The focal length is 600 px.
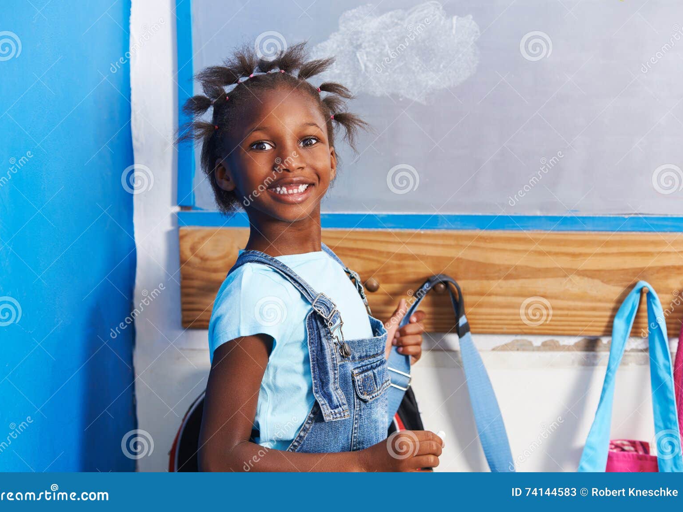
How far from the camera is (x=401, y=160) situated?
113 cm

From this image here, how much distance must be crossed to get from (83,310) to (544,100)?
889mm

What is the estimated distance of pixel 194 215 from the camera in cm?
113

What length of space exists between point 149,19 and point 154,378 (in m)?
0.69

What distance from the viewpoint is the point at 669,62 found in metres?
1.10

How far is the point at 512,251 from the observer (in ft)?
3.66

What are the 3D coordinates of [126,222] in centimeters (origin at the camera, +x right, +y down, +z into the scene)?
(-40, -6, 112)

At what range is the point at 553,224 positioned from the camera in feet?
3.67

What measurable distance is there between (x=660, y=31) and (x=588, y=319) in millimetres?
544

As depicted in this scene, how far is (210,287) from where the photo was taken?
1124mm

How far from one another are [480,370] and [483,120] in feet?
1.52

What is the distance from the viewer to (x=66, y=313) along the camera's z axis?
2.92 ft

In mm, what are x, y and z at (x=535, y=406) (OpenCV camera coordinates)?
(376, 293, 1156)

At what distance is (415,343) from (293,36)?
0.61 metres

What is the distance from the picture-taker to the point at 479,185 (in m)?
1.13

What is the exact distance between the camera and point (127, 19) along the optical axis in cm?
111

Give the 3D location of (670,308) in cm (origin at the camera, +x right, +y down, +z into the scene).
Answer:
(61, 10, 111)

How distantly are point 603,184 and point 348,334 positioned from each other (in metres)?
0.63
